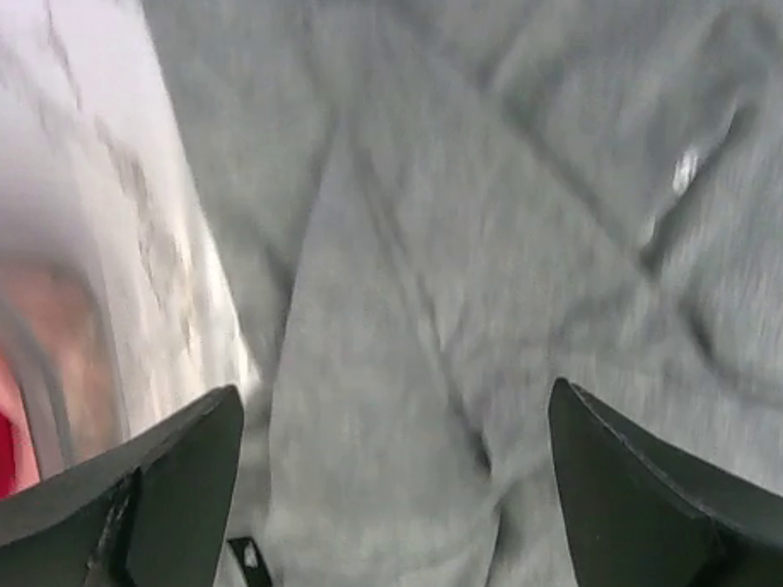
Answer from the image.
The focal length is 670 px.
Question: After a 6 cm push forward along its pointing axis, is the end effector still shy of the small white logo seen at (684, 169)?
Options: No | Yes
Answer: Yes

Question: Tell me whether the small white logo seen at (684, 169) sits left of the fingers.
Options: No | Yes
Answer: No

